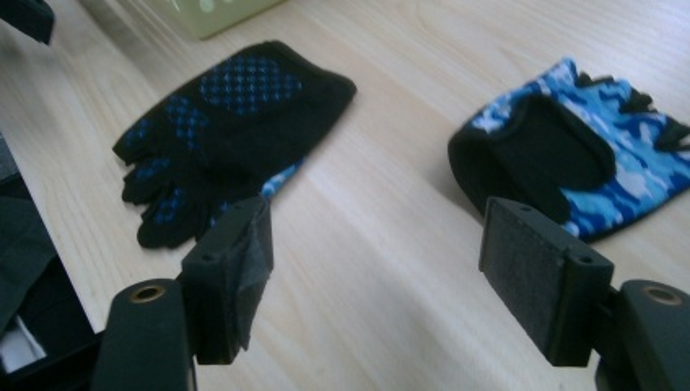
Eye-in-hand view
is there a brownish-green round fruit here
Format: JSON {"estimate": false}
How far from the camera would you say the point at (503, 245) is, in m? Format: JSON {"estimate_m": 0.091}
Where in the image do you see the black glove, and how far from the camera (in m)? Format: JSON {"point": [227, 123], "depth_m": 0.178}
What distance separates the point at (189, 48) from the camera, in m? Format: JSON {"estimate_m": 0.229}
